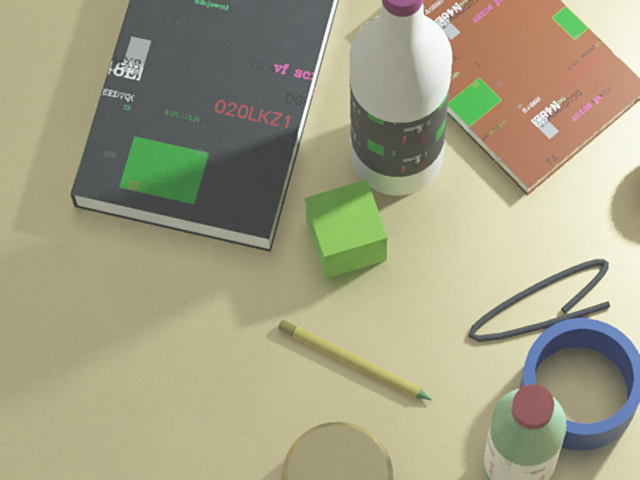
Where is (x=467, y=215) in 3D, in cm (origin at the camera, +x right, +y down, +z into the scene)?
(12.0, -2.0, 183.5)

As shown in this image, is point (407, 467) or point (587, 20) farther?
point (587, 20)

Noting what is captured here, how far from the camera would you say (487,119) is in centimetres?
184.5

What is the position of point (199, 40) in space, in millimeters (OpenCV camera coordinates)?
(-99, -164, 1860)

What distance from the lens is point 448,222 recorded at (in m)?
1.833

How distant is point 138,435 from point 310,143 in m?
0.281

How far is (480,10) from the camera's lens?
1879 millimetres

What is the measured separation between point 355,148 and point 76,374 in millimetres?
285

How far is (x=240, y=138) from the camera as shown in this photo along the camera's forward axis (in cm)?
182.9

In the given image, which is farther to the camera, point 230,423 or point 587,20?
point 587,20

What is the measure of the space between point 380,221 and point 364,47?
0.177 m

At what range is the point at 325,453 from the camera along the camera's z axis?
1.732 metres

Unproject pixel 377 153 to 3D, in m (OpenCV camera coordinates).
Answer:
(0.045, -0.068, 1.768)

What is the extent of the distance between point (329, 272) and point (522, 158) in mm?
183

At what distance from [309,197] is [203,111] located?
123mm

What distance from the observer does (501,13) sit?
187.8 centimetres

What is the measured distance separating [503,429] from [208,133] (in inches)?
14.61

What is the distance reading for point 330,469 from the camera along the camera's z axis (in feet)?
5.668

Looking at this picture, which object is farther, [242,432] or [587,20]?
[587,20]

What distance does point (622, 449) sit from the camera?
1765 millimetres

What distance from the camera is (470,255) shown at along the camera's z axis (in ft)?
5.980
